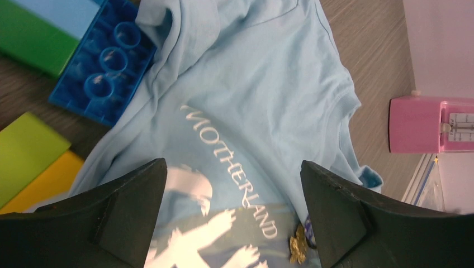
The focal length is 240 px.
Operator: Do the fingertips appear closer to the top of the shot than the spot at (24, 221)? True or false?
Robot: true
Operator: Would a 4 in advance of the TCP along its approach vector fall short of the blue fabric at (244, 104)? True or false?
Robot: false
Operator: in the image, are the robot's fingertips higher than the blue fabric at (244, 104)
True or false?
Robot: false
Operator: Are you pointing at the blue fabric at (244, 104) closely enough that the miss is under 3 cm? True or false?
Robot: true
